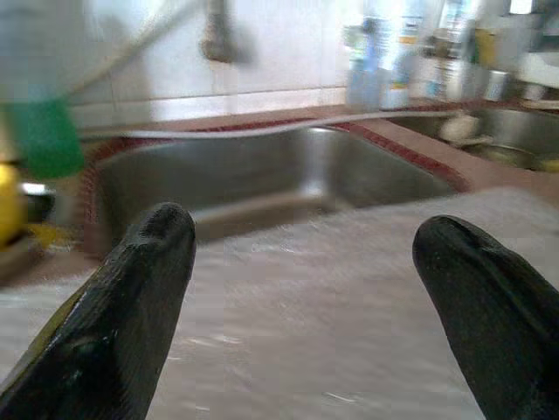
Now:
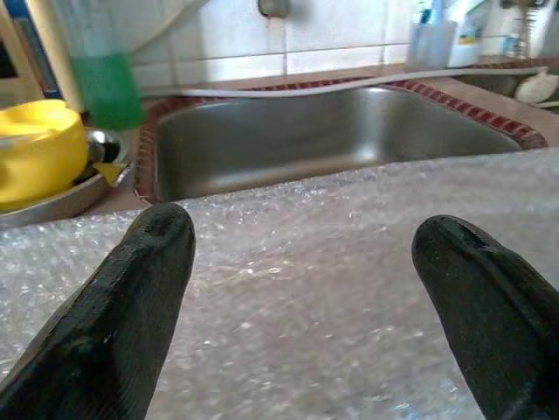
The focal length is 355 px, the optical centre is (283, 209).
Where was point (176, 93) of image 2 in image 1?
[118, 135]
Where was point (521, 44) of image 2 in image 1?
[442, 89]
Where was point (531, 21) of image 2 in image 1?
[448, 70]
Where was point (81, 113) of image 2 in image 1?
[12, 161]
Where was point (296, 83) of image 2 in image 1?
[241, 124]
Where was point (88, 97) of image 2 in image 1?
[21, 144]
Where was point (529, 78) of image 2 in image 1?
[451, 119]
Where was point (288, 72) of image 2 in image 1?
[233, 112]
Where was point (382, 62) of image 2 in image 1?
[321, 104]
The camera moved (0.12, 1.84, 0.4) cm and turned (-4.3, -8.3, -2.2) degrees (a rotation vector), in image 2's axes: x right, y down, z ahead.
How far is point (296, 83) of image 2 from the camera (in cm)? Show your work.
In image 1: (241, 124)
Lens distortion: small
Corrected for the turn = (241, 124) rotated by (4.3, 8.3, 2.2) degrees = (296, 95)
Disparity in y = 95 − 83 = 12 px
Pixels from centre = 95 − 209 = -114 px
Depth = (focal length × move down − pixels from centre × move ahead) / disparity = (355 × 1.84 − (-114) × 0.4) / 12 = (653.2 − (-45.6)) / 12 = 698.8 / 12 = 58.2 cm
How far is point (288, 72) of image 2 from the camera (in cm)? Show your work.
In image 1: (233, 112)
Lens distortion: small
Corrected for the turn = (233, 112) rotated by (4.3, 8.3, 2.2) degrees = (289, 83)
Disparity in y = 83 − 72 = 11 px
Pixels from centre = 83 − 209 = -126 px
Depth = (focal length × move down − pixels from centre × move ahead) / disparity = (355 × 1.84 − (-126) × 0.4) / 11 = (653.2 − (-50.4)) / 11 = 703.6 / 11 = 64.0 cm
